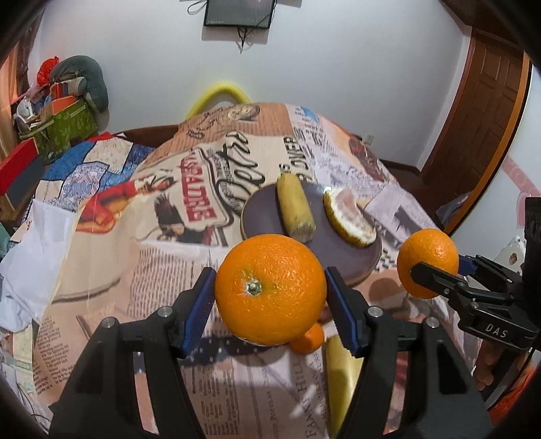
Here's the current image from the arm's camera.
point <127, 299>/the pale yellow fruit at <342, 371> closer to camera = The pale yellow fruit at <342, 371>.
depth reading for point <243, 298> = 9.3 cm.
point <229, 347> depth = 15.5 cm.
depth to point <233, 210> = 28.2 cm.
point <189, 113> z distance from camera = 121.5 cm.
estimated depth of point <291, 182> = 29.4 cm.
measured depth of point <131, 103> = 104.5 cm.
